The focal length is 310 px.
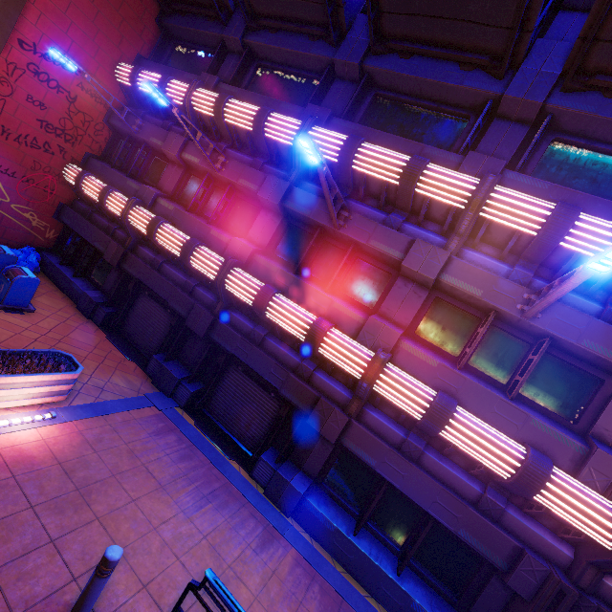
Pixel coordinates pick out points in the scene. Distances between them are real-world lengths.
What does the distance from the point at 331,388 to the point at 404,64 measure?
30.3 ft

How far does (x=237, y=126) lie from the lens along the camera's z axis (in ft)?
33.4

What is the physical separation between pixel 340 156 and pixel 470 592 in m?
10.8

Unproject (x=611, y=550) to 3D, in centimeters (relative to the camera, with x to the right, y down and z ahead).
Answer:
(536, 429, 537)

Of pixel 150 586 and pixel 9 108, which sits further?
pixel 9 108

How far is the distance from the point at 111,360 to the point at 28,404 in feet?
11.1

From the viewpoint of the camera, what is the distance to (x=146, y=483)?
6.46 metres

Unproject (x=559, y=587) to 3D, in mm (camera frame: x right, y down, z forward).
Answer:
(4622, 5126, 5570)

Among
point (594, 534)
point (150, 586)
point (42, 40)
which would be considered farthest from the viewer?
point (42, 40)

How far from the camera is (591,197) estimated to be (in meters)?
6.55

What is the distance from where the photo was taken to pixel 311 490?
26.4 feet

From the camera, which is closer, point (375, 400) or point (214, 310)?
point (375, 400)

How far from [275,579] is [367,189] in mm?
9395

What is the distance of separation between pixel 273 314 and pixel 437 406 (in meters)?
4.54

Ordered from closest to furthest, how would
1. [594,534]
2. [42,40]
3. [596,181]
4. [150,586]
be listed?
[150,586]
[594,534]
[596,181]
[42,40]

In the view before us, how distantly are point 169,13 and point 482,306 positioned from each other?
16599 millimetres

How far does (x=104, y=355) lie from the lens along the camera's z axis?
32.8 ft

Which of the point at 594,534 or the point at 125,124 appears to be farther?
the point at 125,124

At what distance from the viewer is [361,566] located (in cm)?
707

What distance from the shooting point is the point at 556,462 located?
20.0ft

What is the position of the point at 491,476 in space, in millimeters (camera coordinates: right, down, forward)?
(4122, 3802, 6816)

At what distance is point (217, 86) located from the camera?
36.4 ft

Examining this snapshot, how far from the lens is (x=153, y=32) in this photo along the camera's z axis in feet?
42.8
